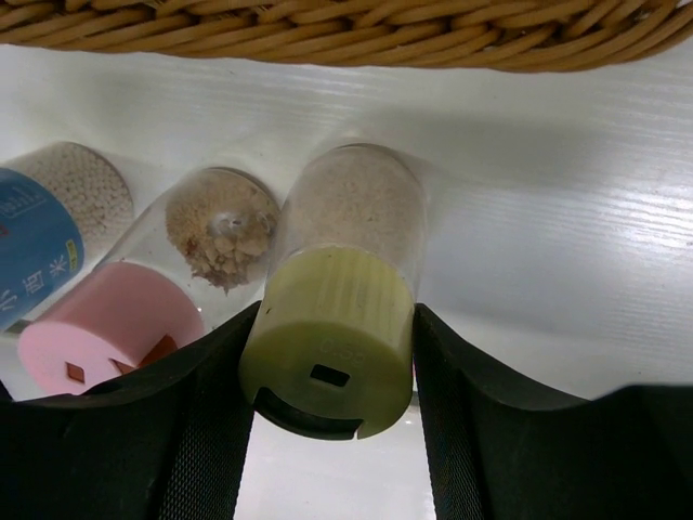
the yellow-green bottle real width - 4.4 cm.
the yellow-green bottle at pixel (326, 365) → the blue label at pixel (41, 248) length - 14.1 cm.
